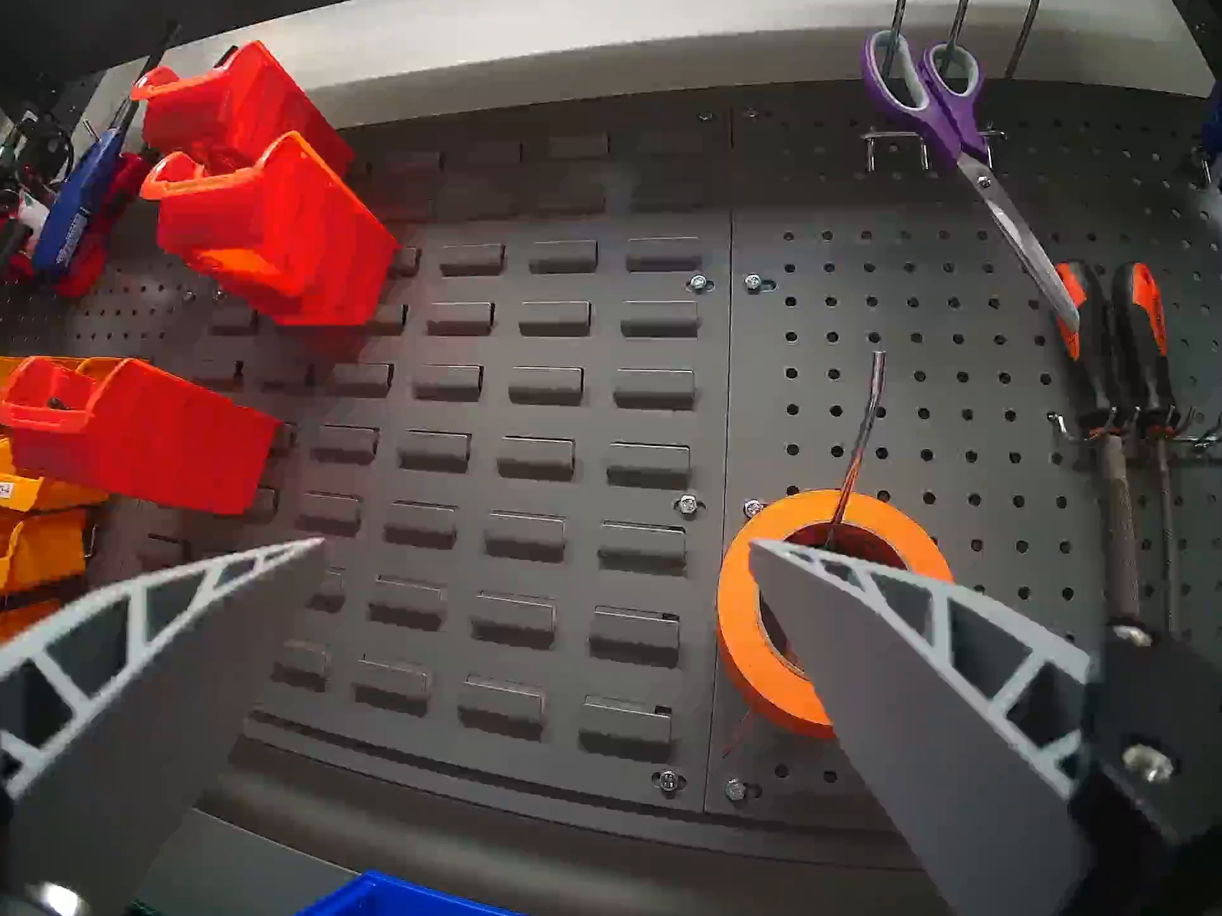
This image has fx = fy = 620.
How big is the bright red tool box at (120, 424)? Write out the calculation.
True span: about 17.8 cm
Endpoints: (0, 394), (266, 462)
Span in pixels = sqrt((266 - 0)^2 + (462 - 394)^2) = 275 px
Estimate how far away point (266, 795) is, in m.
0.368
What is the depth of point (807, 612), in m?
0.090
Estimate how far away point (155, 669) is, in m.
0.064
